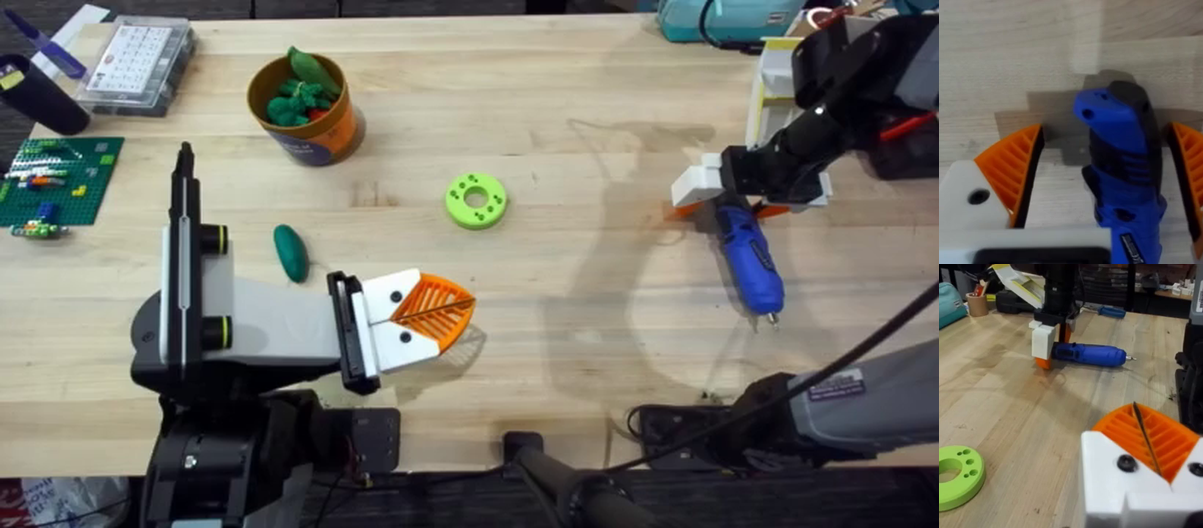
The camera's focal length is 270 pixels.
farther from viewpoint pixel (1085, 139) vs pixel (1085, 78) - Pixel (1085, 139)
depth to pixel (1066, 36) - 162 mm
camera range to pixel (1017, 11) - 157 mm
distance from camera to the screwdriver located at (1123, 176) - 157 mm
